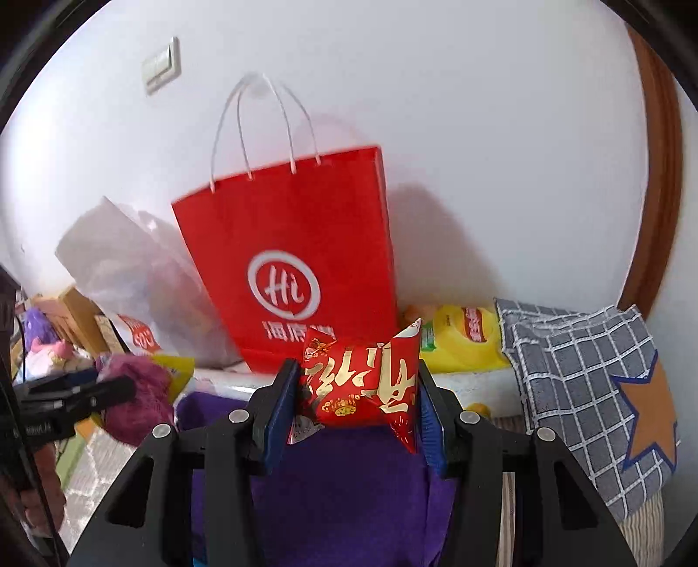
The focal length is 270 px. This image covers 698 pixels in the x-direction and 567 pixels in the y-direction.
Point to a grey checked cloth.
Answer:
(580, 375)

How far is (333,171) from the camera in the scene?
0.188m

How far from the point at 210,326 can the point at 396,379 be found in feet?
1.148

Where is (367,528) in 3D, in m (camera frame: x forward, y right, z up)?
(0.184, 0.012, -0.219)

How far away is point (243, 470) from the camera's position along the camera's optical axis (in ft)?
0.186

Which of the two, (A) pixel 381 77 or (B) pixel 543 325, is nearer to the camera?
(A) pixel 381 77

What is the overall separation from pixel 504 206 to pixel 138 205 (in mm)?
628

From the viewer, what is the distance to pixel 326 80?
0.248 metres

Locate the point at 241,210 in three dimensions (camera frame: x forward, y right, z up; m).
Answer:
(0.225, -0.105, 0.081)

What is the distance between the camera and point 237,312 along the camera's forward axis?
0.312m

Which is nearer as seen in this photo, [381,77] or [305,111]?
[381,77]

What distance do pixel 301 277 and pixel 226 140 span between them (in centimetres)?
24.5

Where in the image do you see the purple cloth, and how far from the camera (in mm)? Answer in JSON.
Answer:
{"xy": [349, 493], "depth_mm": 218}

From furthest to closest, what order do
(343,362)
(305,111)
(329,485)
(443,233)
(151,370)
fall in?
1. (443,233)
2. (305,111)
3. (329,485)
4. (151,370)
5. (343,362)

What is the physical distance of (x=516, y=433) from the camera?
0.069 meters

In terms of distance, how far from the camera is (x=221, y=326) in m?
0.377

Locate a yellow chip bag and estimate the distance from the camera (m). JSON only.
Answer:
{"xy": [463, 345], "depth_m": 0.317}

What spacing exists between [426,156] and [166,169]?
409mm

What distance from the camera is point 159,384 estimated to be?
160 mm

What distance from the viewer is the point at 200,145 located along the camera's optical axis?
1.010 ft
